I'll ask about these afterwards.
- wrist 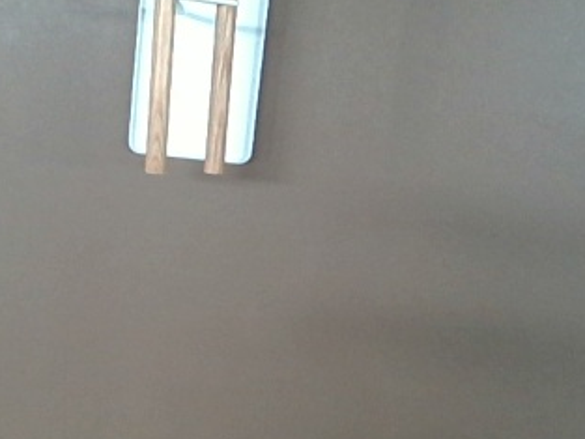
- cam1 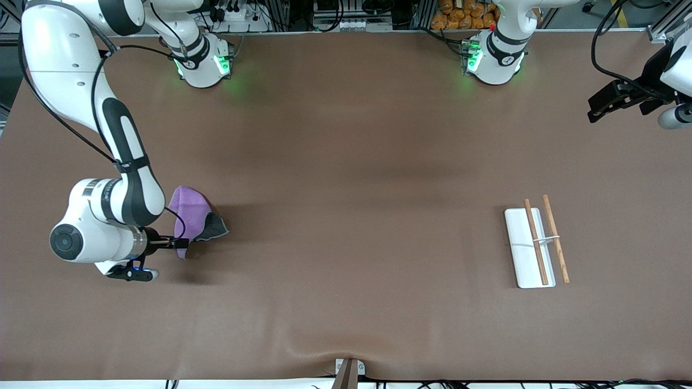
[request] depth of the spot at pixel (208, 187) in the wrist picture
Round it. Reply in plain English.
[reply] I'd estimate 25 inches.
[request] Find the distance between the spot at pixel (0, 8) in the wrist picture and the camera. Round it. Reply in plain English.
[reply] It's 23 inches away.
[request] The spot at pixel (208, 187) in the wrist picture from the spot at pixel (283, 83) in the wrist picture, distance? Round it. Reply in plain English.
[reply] About 4 inches apart.
